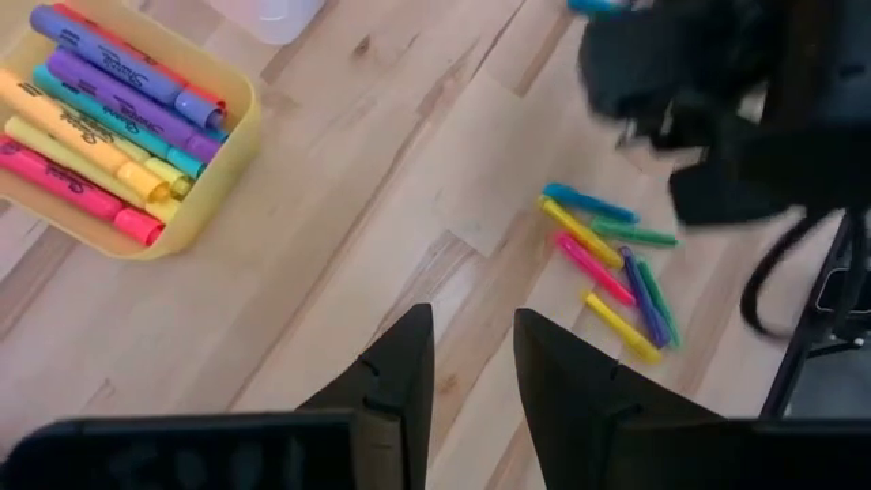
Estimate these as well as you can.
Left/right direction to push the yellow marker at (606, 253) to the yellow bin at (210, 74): left.
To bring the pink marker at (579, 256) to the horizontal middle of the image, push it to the left.
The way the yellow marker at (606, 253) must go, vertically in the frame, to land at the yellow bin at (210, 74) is up.
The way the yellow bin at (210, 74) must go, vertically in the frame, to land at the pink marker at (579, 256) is down.
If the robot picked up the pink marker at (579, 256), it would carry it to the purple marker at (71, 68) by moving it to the left in the frame.
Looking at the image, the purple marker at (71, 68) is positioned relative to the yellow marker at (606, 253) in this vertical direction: up.
